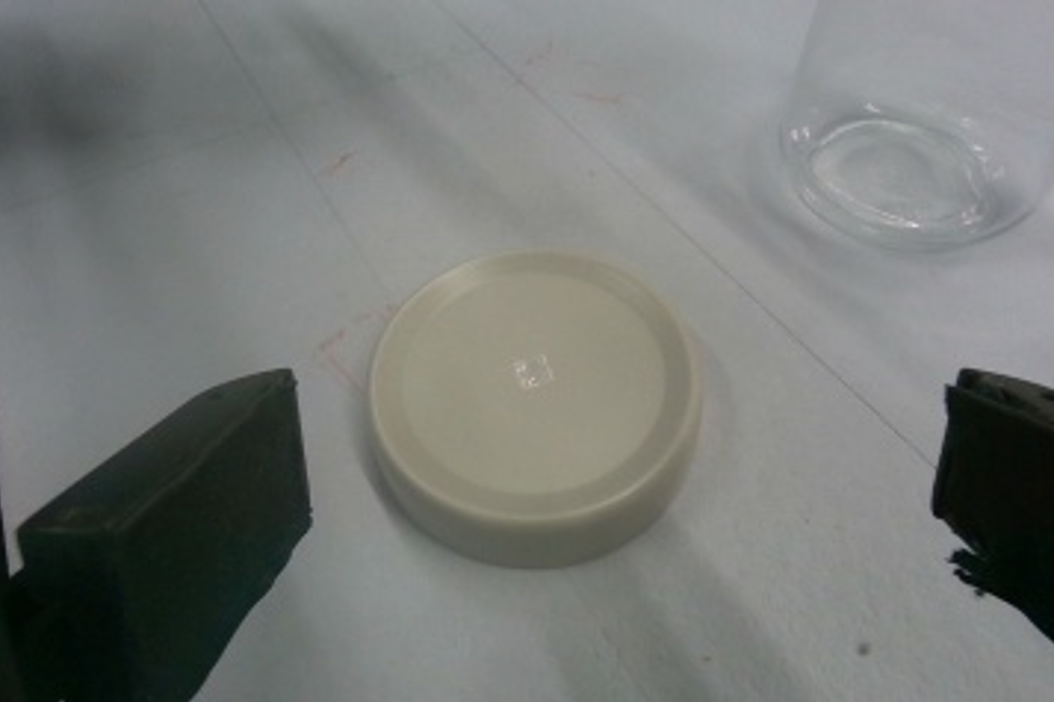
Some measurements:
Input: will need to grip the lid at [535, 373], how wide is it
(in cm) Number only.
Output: 7.6
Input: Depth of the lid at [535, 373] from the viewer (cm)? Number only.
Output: 15.6
